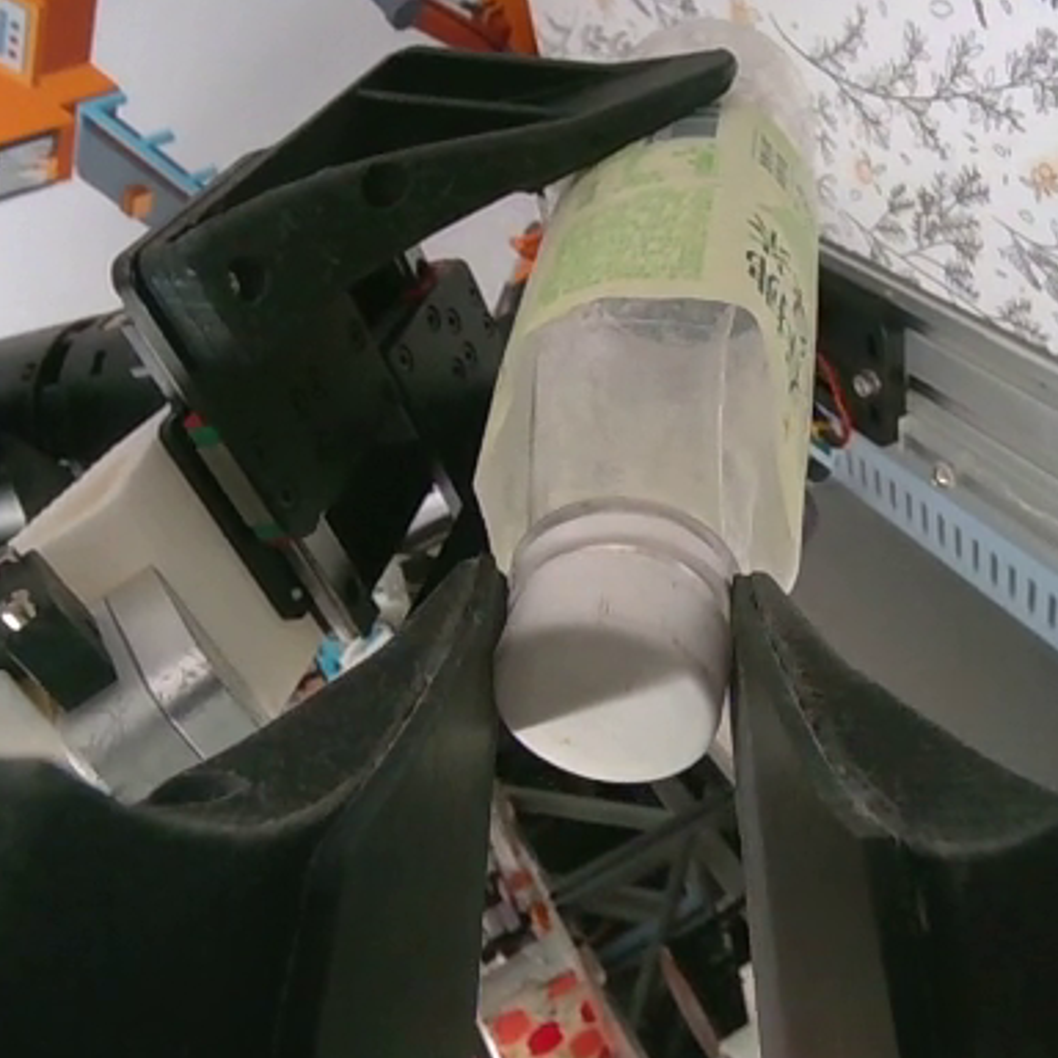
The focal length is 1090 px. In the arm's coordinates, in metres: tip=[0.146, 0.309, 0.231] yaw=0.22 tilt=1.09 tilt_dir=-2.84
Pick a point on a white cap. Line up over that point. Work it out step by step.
White cap: pixel (613, 651)
Going straight down, the gripper lands at: (758, 520)
Gap right in the picture ≈ 0.014 m (as if seen from straight overhead; perspective puts the point's pixel left of the landing spot)
Gap up in the picture ≈ 0.013 m (as if seen from straight overhead; perspective puts the point's pixel below the landing spot)
Picture right, in the arm's axes = (cos(yaw), sin(yaw)) = (cos(0.22), sin(0.22)) = (0.976, 0.218)
Picture up, in the arm's axes = (-sin(yaw), cos(yaw)) = (-0.218, 0.976)
Move = gap right × picture right + gap up × picture up = 0.014 × (0.976, 0.218) + 0.013 × (-0.218, 0.976) = (0.011, 0.016) m
New position = tip + move = (0.146, 0.309) + (0.011, 0.016) = (0.157, 0.325) m
Length of the move = √(0.011² + 0.016²) = 0.019 m
Lined up before moving (within 0.02 m)? 0.019 < 0.02, so yes
